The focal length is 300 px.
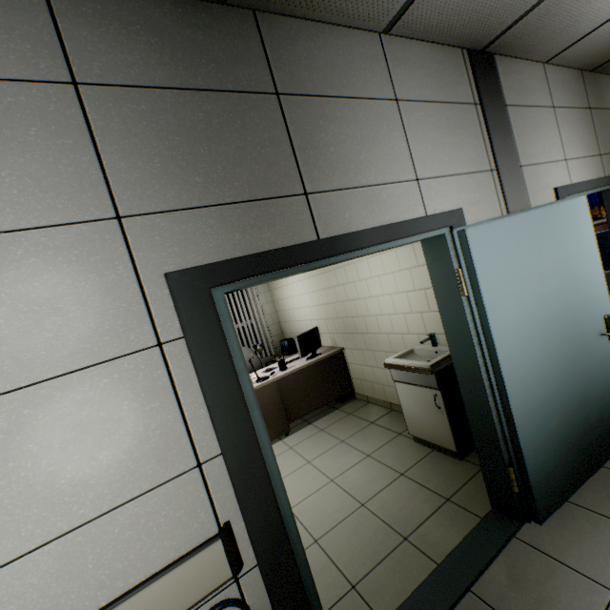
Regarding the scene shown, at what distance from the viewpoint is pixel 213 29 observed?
1.34 metres

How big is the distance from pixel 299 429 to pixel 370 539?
7.24 feet

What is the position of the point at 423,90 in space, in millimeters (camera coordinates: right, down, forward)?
(764, -1385, 1965)

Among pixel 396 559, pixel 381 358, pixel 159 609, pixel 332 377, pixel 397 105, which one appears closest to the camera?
pixel 159 609

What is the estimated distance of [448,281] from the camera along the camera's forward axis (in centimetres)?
203

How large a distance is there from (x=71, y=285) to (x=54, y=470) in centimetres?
60

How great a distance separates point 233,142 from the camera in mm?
1343

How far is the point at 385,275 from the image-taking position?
3.62 meters

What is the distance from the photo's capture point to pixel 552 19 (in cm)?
214

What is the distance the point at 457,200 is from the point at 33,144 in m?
2.18

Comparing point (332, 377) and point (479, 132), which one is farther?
point (332, 377)

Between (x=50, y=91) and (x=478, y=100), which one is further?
(x=478, y=100)

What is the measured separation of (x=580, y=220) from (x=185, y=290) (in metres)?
2.96

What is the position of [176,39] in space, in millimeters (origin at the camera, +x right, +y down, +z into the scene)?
(-531, -1099, 1263)

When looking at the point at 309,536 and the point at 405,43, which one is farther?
the point at 309,536

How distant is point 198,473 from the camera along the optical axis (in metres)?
1.17

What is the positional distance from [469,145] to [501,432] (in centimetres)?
199

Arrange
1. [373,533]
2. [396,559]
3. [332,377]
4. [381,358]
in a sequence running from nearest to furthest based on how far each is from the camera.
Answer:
1. [396,559]
2. [373,533]
3. [381,358]
4. [332,377]

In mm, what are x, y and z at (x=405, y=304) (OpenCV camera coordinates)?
(1148, -5, 3482)

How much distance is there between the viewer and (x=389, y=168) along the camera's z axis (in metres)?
1.77

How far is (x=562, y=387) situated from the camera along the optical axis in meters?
2.19

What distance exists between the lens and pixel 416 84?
1.94 meters

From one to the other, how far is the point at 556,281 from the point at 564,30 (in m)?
1.93
